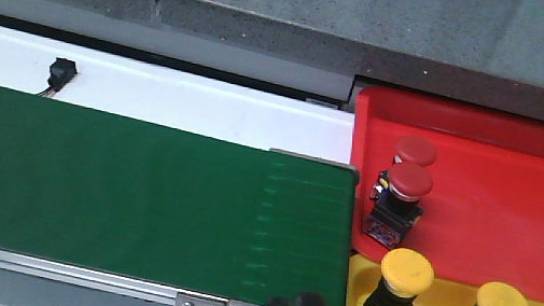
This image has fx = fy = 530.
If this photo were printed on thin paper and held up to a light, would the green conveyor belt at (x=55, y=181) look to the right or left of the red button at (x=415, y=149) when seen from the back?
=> right
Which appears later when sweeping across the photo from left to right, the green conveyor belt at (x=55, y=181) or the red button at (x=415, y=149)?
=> the red button
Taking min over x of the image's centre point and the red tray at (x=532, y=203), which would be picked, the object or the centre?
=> the centre
